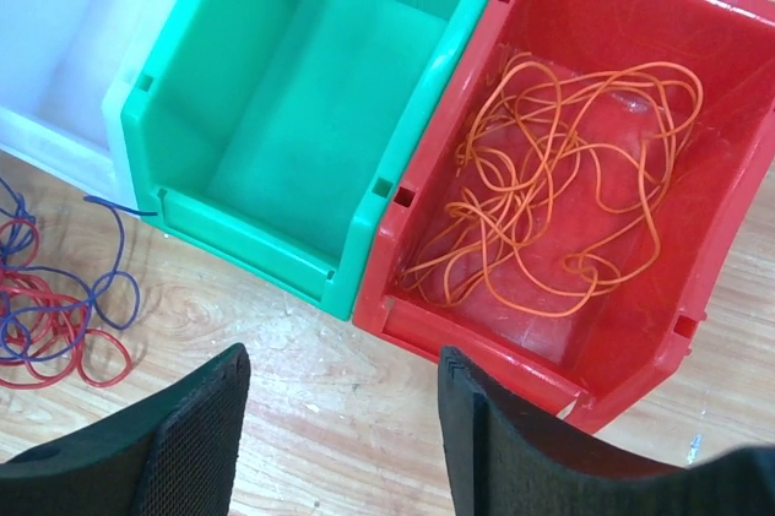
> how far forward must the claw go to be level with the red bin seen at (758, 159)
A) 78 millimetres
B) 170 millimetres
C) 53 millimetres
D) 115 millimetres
A) 78 millimetres
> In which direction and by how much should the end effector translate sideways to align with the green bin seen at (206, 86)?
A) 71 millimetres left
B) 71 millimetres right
A) 71 millimetres left
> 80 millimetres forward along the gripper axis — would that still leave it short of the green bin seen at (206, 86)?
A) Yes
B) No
A) Yes
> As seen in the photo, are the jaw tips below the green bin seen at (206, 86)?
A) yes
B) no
A) yes
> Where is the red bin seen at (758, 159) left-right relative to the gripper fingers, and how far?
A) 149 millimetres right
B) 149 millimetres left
A) 149 millimetres right
